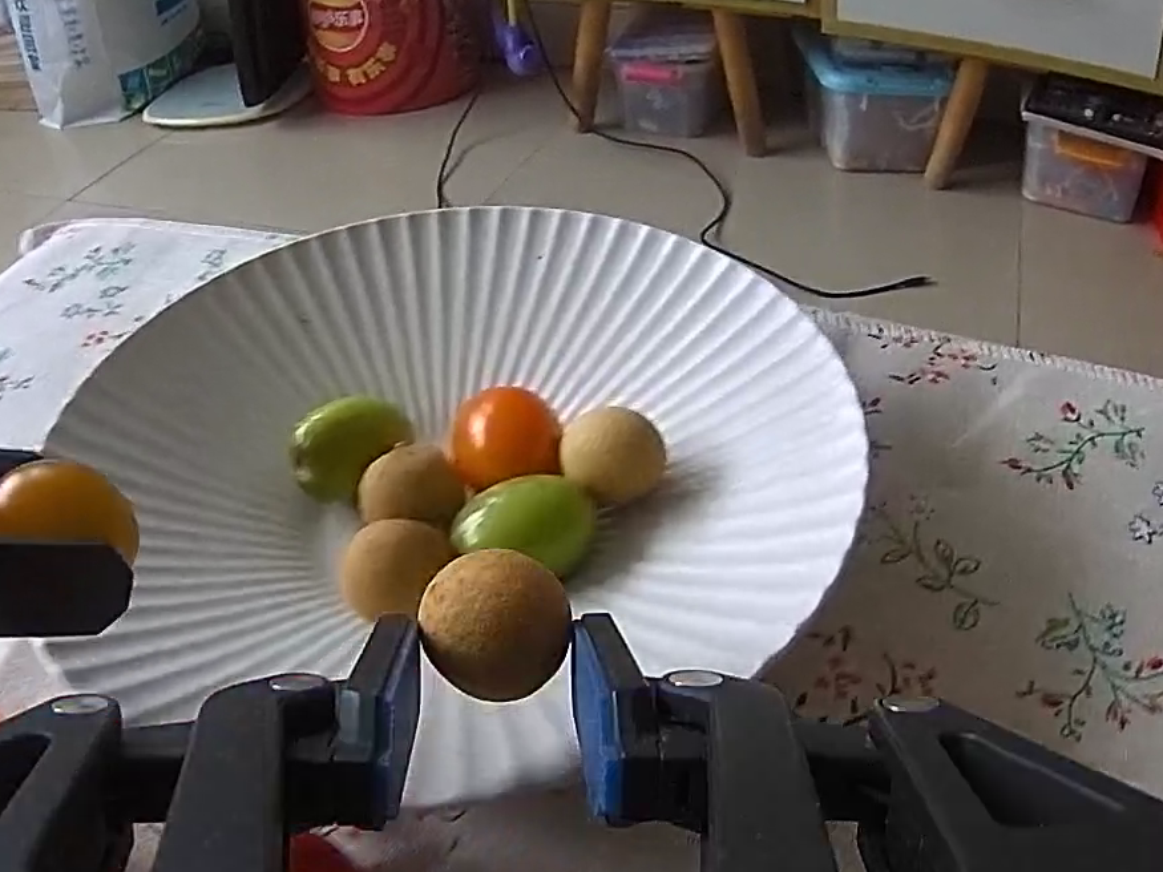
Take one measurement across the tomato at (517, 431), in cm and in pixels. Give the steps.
Physical span ≈ 2.8 cm
Edges: (449, 446), (558, 423)
Span in pixels = √((558 - 449)² + (446 - 423)²) = 111 px
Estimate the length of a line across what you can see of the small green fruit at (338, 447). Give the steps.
Physical span ≈ 3.2 cm
Edges: (301, 487), (383, 400)
Span in pixels = √((383 - 301)² + (487 - 400)²) = 120 px
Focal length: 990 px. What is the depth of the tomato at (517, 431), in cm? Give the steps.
Depth = focal length · physical span / span in pixels = 990 · 2.8 / 111 = 25.0 cm
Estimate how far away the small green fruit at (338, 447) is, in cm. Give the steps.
Depth = focal length · physical span / span in pixels = 990 · 3.2 / 120 = 26.4 cm
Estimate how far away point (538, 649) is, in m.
0.14
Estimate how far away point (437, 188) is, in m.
1.14
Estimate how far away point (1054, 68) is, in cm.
86.3
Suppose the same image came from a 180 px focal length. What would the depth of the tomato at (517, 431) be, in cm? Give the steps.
Depth = focal length · physical span / span in pixels = 180 · 2.8 / 111 = 4.5 cm
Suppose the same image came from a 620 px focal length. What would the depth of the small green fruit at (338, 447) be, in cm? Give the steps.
Depth = focal length · physical span / span in pixels = 620 · 3.2 / 120 = 16.5 cm
